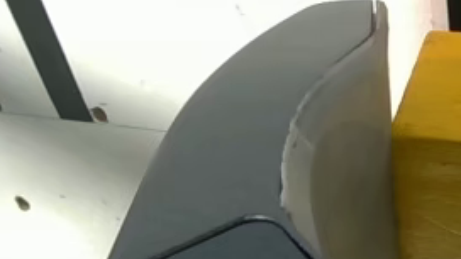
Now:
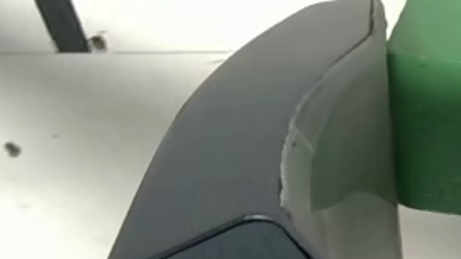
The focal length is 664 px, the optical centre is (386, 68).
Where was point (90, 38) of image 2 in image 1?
[91, 108]
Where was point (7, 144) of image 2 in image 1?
[17, 198]
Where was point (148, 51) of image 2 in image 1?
[149, 128]
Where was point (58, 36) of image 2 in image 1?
[60, 103]
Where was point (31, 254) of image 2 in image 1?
out of view
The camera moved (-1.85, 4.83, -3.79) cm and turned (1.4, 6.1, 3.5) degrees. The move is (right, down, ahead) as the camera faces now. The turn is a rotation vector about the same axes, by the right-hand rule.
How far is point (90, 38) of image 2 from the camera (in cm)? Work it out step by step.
Match in image 1: (91, 108)
Lens distortion: small
With the camera's turn undone = (91, 108) rotated by (-1.4, -6.1, -3.5) degrees = (5, 148)
Disparity in y = 148 - 38 = 110 px
Pixels from centre = 148 - 68 = 80 px
Depth = (focal length * move down - pixels from centre * move ahead) / disparity = (664 * 4.83 - 80 * (-3.79)) / 110 = (3207.12 - (-303.2)) / 110 = 3510.32 / 110 = 31.9 cm
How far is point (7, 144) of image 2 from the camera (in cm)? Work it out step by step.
Match in image 1: (17, 198)
Lens distortion: small
With the camera's turn undone = (17, 198) rotated by (-1.4, -6.1, -3.5) degrees = (-74, 251)
Disparity in y = 251 - 144 = 107 px
Pixels from centre = 251 - 68 = 183 px
Depth = (focal length * move down - pixels from centre * move ahead) / disparity = (664 * 4.83 - 183 * (-3.79)) / 107 = (3207.12 - (-693.57)) / 107 = 3900.69 / 107 = 36.5 cm
